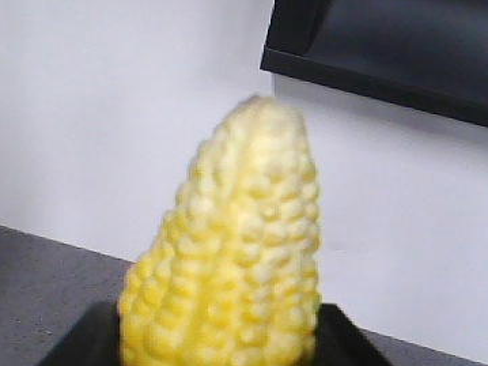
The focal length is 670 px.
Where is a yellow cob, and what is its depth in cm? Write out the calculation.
Location: (220, 300)
Endpoints: (120, 311), (314, 320)
Size in the image = sqrt((314 - 120)^2 + (320 - 311)^2) = 194 px
Physical size: about 3.2 cm
Depth = focal length * physical size / size in the image = 670 * 3.2 / 194 = 11.1 cm
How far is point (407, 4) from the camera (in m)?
0.579
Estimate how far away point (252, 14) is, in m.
0.637
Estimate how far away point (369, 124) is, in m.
0.668
